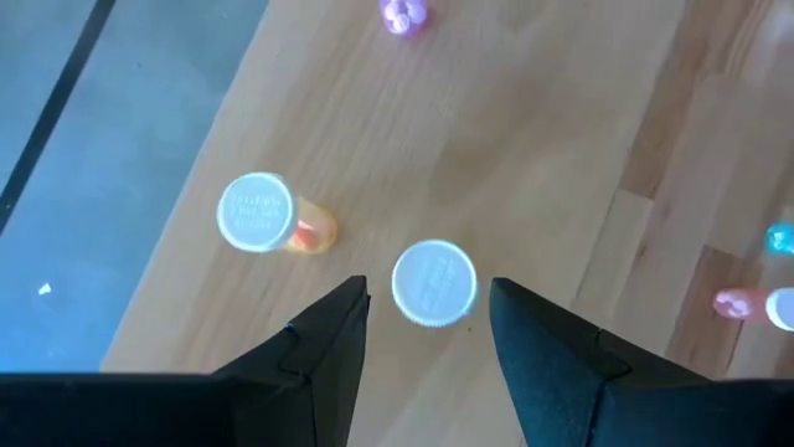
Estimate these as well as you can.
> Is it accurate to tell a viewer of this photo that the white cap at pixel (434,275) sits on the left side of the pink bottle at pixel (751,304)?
yes
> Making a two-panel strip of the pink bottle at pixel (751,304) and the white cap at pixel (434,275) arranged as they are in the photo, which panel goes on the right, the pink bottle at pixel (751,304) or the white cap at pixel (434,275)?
the pink bottle
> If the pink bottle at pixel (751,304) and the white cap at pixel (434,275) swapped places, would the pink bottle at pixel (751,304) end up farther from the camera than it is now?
no
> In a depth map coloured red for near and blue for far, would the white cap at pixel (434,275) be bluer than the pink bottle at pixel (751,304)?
no
